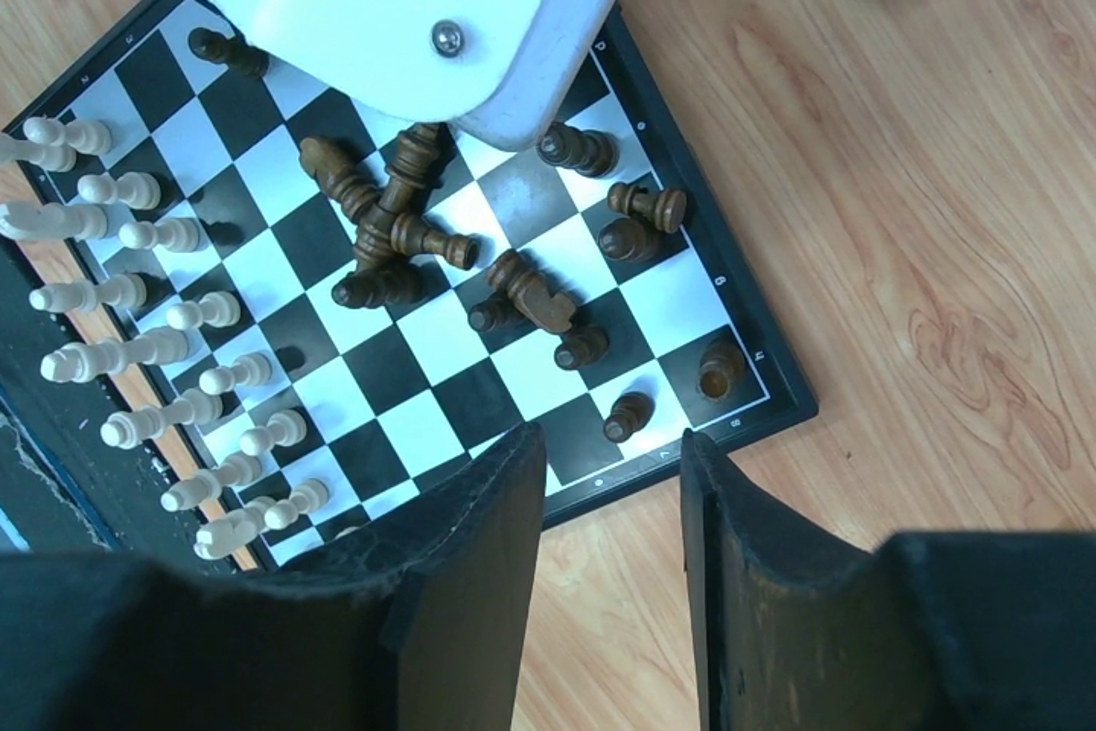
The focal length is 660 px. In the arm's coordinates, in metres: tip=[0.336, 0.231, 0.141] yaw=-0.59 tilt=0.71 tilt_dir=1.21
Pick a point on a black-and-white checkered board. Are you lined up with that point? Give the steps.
Black-and-white checkered board: pixel (411, 389)
Going straight down, the gripper lands at: (678, 356)
Gap right in the image: about -0.118 m
Gap up in the image: about -0.018 m
Image right, in the arm's axes = (cos(yaw), sin(yaw)) = (cos(-0.59), sin(-0.59)) = (0.831, -0.556)
Image up, in the arm's axes = (-sin(yaw), cos(yaw)) = (0.556, 0.831)
Move = gap right * image right + gap up * image up = -0.118 * (0.831, -0.556) + (-0.018) * (0.556, 0.831) = (-0.108, 0.051) m
Target = tip + move = (0.336, 0.231) + (-0.108, 0.051) = (0.228, 0.282) m
Length of the move = sqrt((-0.108)^2 + 0.051^2) = 0.119 m
Lined up (within 0.02 m)? 0.119 >= 0.02, so no
